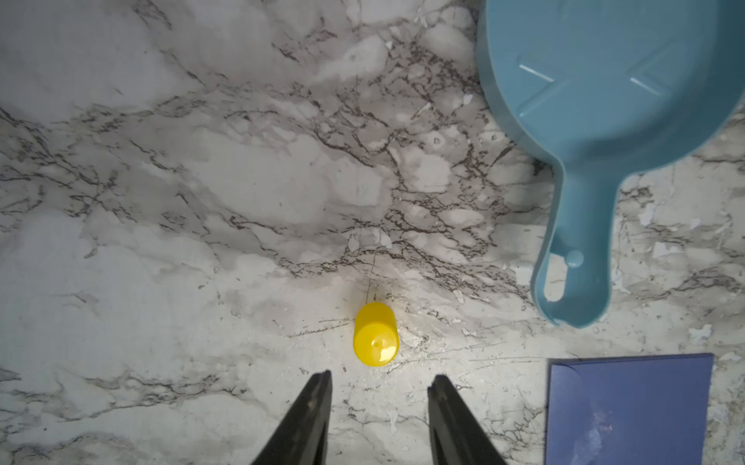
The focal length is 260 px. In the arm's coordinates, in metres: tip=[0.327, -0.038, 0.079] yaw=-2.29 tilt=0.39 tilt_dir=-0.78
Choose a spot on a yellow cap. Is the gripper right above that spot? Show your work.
Yellow cap: pixel (375, 334)
Where the gripper would land: (374, 332)
Gap right in the picture: about 0.001 m
Gap up in the picture: about -0.001 m
Picture right, in the arm's axes = (cos(yaw), sin(yaw)) = (cos(-2.29), sin(-2.29)) = (-0.659, -0.752)
Picture up, in the arm's axes = (-sin(yaw), cos(yaw)) = (0.752, -0.659)
Move = gap right * picture right + gap up * picture up = 0.001 * (-0.659, -0.752) + (-0.001) * (0.752, -0.659) = (-0.001, 0.000) m
Target = tip + move = (0.327, -0.038) + (-0.001, 0.000) = (0.326, -0.038) m
Length of the move = sqrt((-0.001)^2 + 0.000^2) = 0.001 m
Lined up (within 0.02 m)? 0.001 < 0.02, so yes
